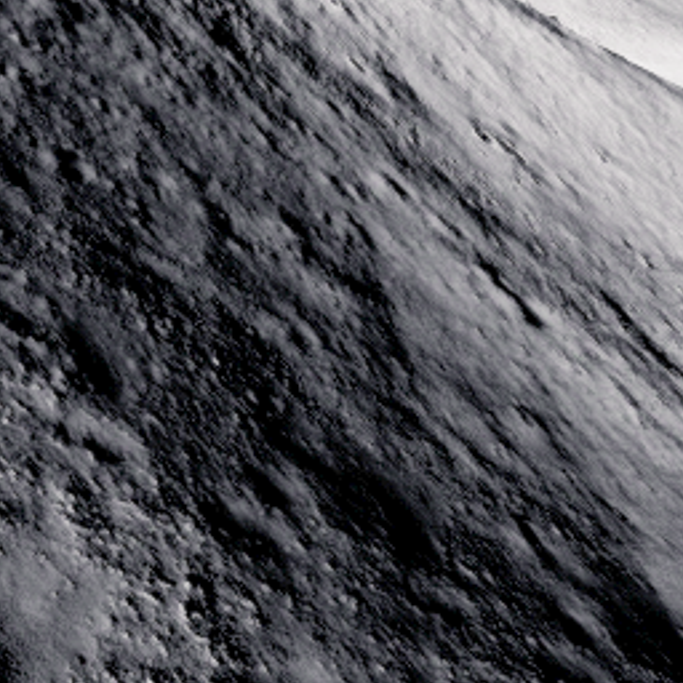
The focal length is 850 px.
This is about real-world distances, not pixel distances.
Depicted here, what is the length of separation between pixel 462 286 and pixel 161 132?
23.3 ft

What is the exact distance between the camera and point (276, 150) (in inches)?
748

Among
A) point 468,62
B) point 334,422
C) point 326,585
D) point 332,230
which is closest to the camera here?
point 326,585

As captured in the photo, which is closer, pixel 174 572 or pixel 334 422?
pixel 174 572

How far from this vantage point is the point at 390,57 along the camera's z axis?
2948cm

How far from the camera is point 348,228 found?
18.1 m

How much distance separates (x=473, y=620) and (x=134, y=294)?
577cm

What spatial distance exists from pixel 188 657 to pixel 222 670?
0.32 m

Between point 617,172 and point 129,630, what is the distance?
29.3 metres

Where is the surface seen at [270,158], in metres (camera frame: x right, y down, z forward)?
(-1.57, -3.55, 18.37)

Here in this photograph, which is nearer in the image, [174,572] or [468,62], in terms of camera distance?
[174,572]

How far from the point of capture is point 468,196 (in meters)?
24.7

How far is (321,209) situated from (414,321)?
3291 millimetres

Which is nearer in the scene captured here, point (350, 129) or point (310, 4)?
point (350, 129)

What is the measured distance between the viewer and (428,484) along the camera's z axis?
38.0 feet

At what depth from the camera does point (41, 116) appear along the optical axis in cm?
1356

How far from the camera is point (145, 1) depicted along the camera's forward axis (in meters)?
21.0

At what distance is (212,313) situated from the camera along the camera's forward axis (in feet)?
38.9

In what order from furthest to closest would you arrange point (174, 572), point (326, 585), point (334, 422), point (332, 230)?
point (332, 230) → point (334, 422) → point (326, 585) → point (174, 572)

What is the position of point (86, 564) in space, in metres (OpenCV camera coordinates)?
(-2.15, 1.87, 6.82)

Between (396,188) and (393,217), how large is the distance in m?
1.79

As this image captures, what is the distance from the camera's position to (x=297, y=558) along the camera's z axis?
8.50m

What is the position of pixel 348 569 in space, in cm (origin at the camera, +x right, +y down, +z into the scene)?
(7, 241, 888)
